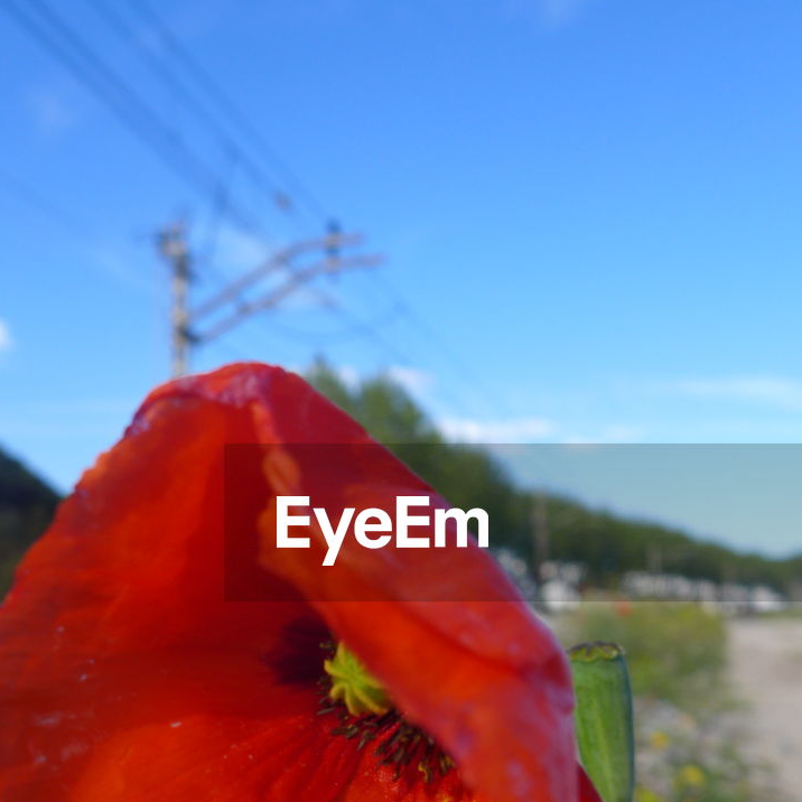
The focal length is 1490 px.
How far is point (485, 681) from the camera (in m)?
0.109
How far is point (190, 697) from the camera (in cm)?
13.9
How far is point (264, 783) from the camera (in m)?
0.138
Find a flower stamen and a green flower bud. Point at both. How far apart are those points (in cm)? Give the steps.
Flower stamen: at (376, 719), depth ≈ 14.4 cm
Green flower bud: at (606, 725), depth ≈ 13.4 cm
Gap in the image plane ≈ 2.1 cm
Depth gap = 14.4 - 13.4 = 1.0 cm
Straight-line distance = sqrt(gap in the image plane^2 + depth gap^2) = sqrt(2.1^2 + 1.0^2) = 2.3 cm
